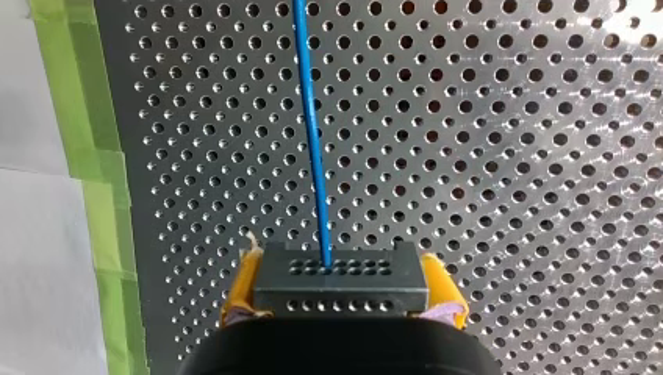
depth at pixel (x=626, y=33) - 277 millimetres
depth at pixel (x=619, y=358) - 354 millimetres
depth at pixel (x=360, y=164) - 334 millimetres
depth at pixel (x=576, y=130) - 302 millimetres
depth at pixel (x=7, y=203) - 407 millimetres
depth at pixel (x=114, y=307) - 424 millimetres
